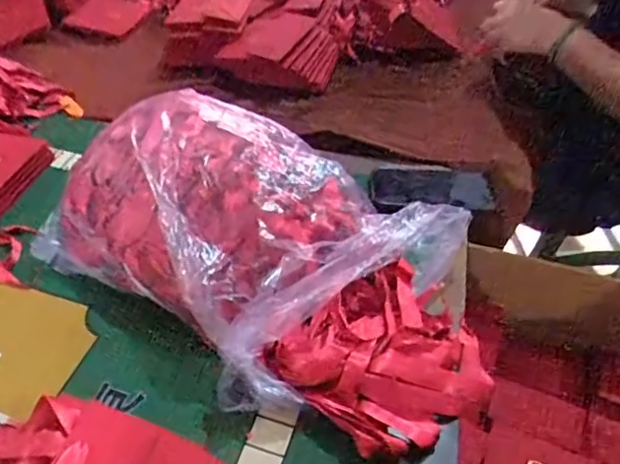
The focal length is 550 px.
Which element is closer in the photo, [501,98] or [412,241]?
[412,241]

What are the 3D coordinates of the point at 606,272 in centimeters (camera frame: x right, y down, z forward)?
(65.9, 9.0, 125.2)

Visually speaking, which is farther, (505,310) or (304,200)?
(505,310)

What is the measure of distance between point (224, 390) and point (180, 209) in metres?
0.188

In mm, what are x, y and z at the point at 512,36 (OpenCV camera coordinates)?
(323, -312, 900)

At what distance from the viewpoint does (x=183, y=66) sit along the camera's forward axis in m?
0.950

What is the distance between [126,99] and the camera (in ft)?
3.479

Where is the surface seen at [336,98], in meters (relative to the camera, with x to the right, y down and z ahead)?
(0.046, -0.232, 0.962)

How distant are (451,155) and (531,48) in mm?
241

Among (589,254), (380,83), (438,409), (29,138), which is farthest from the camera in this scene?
(589,254)

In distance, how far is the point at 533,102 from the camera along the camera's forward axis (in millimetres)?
998

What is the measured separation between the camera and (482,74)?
0.971 m

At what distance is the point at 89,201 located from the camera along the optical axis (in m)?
0.631

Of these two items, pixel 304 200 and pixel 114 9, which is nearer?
pixel 304 200

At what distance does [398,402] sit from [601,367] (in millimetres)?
482

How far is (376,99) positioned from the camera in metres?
0.990

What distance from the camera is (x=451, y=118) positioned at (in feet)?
3.400

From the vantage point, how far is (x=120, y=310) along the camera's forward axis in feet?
2.017

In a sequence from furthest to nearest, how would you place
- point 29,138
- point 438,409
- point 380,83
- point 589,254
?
point 589,254
point 380,83
point 29,138
point 438,409

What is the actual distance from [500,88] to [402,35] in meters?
0.196

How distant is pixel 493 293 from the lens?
0.855m

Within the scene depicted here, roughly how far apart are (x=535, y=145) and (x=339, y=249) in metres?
0.641

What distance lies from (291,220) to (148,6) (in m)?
0.805
